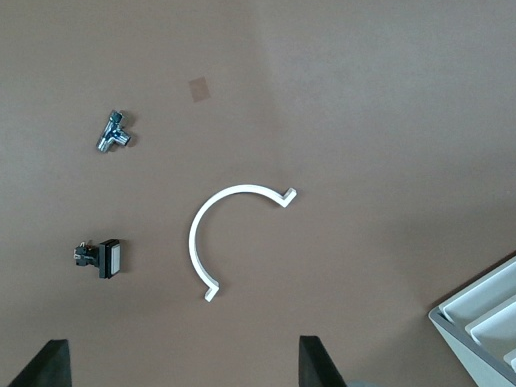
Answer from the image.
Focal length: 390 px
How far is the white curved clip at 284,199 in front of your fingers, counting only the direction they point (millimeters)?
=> 368
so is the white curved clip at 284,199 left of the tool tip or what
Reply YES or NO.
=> NO.
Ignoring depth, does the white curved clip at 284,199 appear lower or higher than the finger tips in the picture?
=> Higher.
